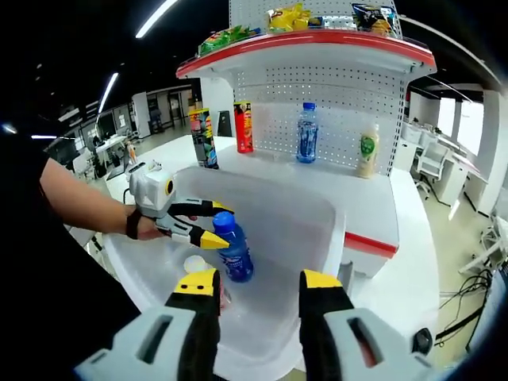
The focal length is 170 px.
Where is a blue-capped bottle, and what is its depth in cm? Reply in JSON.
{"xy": [235, 257], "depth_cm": 30.9}
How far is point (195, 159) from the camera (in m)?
1.12
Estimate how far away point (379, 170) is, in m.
0.49
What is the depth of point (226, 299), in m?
0.31
